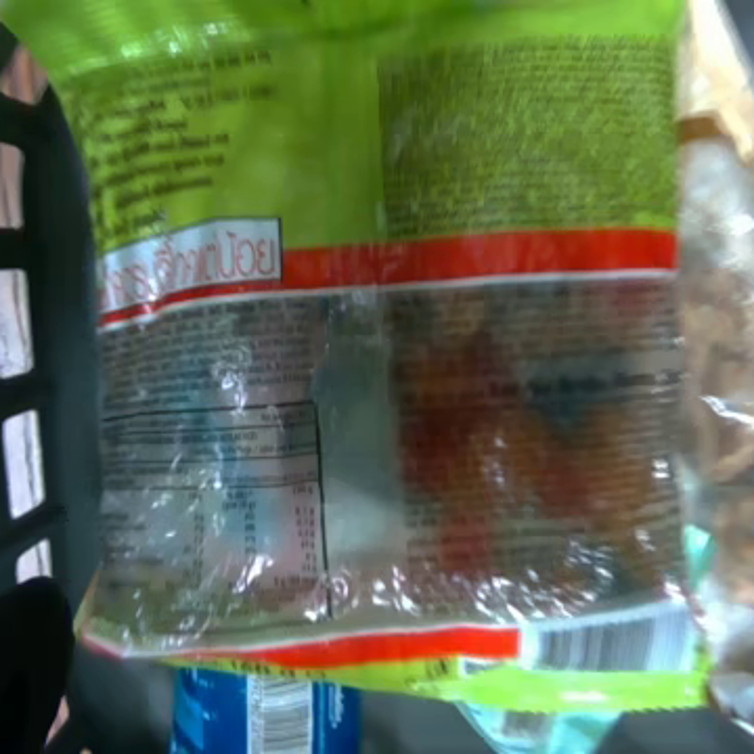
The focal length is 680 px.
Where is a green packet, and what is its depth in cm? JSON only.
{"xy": [382, 166], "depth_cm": 13.8}
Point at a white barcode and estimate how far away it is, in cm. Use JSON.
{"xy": [641, 639], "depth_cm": 14.1}
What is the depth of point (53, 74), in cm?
14.9
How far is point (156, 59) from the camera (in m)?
0.143
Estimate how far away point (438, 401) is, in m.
0.137
